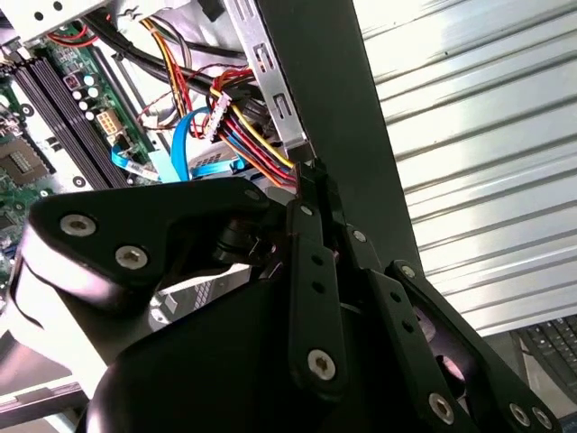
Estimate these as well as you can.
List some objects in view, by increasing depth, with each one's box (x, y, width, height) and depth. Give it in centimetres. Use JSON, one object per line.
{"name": "blue flat cable", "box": [170, 107, 40, 74], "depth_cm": 16.5}
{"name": "blue flat cable", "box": [111, 145, 18, 24], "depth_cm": 28.8}
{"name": "white cable connector", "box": [141, 115, 18, 14], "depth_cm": 31.7}

